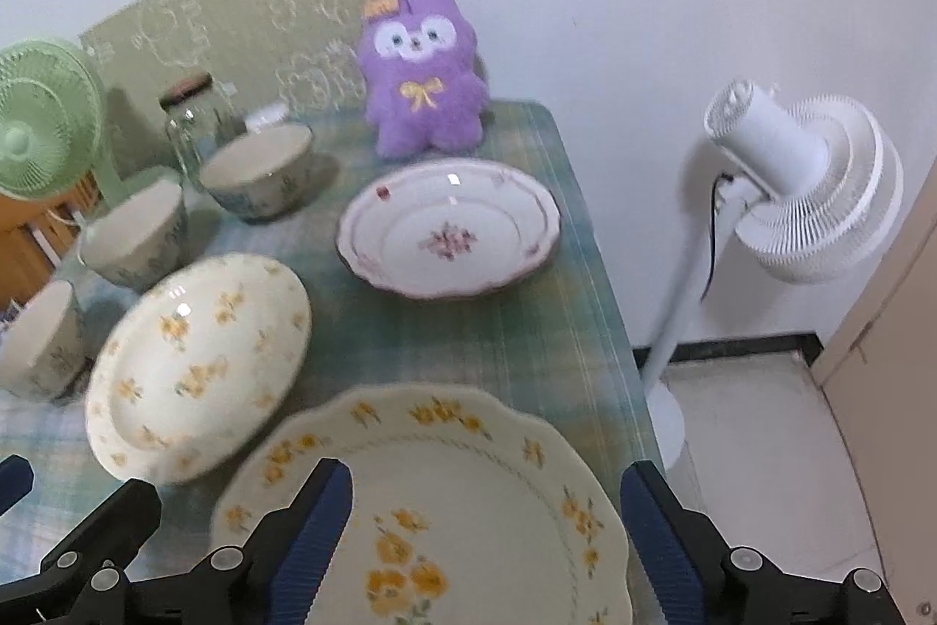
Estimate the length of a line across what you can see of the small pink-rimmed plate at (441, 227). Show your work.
Actual size ≈ 17.6 cm
Opposite edges: (337, 235), (560, 221)
Size in the image = sqrt((560 - 337)^2 + (235 - 221)^2) = 223 px
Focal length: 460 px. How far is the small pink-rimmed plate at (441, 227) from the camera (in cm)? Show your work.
Depth = focal length * actual size / size in the image = 460 * 17.6 / 223 = 36.3 cm
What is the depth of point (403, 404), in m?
0.249
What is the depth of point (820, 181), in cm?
42.7
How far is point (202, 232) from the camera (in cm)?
42.4
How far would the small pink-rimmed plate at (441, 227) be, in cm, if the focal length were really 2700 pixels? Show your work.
Depth = focal length * actual size / size in the image = 2700 * 17.6 / 223 = 213.1 cm
